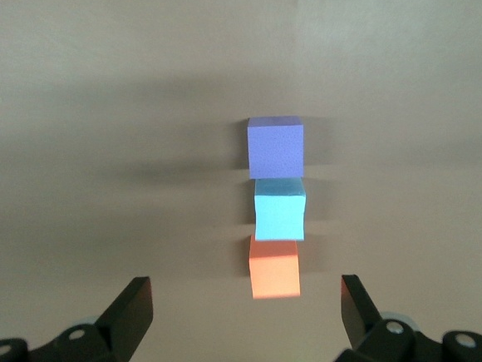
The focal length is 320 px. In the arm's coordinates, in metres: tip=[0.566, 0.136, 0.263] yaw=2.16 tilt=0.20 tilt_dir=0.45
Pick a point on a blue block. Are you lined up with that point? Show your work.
Blue block: at (279, 197)
Where the gripper would land: (261, 162)
Gap right in the image ≈ 0.020 m
Gap up in the image ≈ -0.045 m
Image right, in the arm's axes = (cos(yaw), sin(yaw)) = (cos(2.16), sin(2.16)) = (-0.556, 0.831)
Image up, in the arm's axes = (-sin(yaw), cos(yaw)) = (-0.831, -0.556)
Move = gap right × image right + gap up × image up = 0.020 × (-0.556, 0.831) + (-0.045) × (-0.831, -0.556) = (0.026, 0.042) m
Target = tip + move = (0.566, 0.136) + (0.026, 0.042) = (0.592, 0.178) m
Distance to move = √(0.026² + 0.042²) = 0.049 m
Lined up (within 0.02 m)? 0.049 ≥ 0.02, so no
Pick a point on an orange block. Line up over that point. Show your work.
Orange block: at (274, 260)
Where the gripper would land: (261, 162)
Gap right in the image ≈ 0.014 m
Gap up in the image ≈ -0.130 m
Image right, in the arm's axes = (cos(yaw), sin(yaw)) = (cos(2.16), sin(2.16)) = (-0.556, 0.831)
Image up, in the arm's axes = (-sin(yaw), cos(yaw)) = (-0.831, -0.556)
Move = gap right × image right + gap up × image up = 0.014 × (-0.556, 0.831) + (-0.130) × (-0.831, -0.556) = (0.100, 0.084) m
Target = tip + move = (0.566, 0.136) + (0.100, 0.084) = (0.666, 0.220) m
Distance to move = √(0.100² + 0.084²) = 0.131 m
Lined up before the move (within 0.02 m)? 0.131 ≥ 0.02, so no
